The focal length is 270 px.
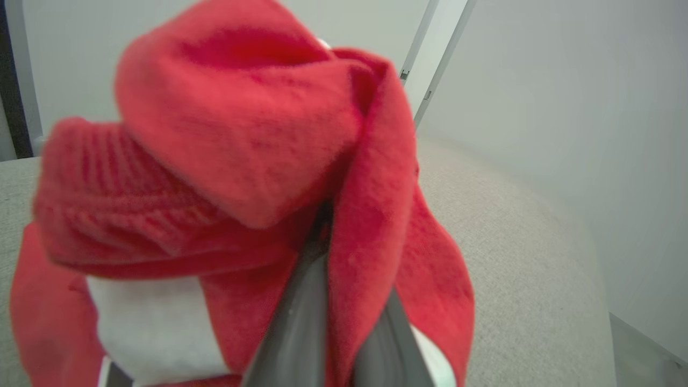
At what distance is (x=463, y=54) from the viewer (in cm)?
74.4

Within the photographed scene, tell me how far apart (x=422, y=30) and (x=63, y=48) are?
3.363 feet

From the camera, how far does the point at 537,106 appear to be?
0.665 m

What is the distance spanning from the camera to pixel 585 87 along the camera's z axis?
591 millimetres

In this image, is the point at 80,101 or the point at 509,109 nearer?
the point at 80,101

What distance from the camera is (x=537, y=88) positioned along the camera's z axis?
2.147 feet

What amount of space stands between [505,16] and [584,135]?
36.1cm

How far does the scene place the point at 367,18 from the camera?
2.563ft

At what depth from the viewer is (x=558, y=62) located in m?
0.612

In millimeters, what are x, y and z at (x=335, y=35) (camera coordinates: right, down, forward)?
(-18, -432, 724)

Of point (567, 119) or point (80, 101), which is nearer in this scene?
point (80, 101)

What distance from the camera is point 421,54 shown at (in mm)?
962

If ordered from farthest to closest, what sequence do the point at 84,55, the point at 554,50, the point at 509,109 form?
the point at 509,109
the point at 554,50
the point at 84,55

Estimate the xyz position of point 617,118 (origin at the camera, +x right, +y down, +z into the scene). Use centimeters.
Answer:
(62.5, -16.5, 56.4)

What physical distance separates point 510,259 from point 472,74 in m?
0.642

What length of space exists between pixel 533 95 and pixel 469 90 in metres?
0.163

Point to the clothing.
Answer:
[242,135]

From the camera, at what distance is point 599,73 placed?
1.859ft
